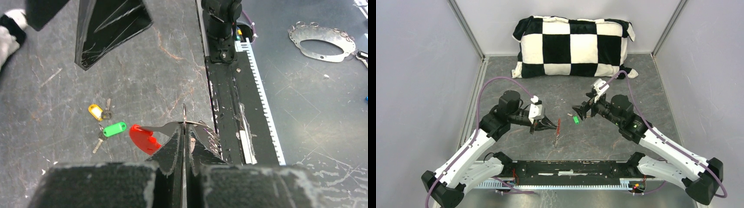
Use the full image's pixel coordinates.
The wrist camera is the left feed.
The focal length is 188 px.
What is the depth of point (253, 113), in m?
0.42
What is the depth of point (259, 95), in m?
0.44
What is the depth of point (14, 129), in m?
0.40
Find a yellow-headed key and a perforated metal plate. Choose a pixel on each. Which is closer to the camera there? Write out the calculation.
Yellow-headed key: at (95, 111), depth ≈ 41.9 cm
Perforated metal plate: at (321, 36), depth ≈ 52.2 cm
Compare the depths: 41.9 < 52.2
Closer to the camera: yellow-headed key
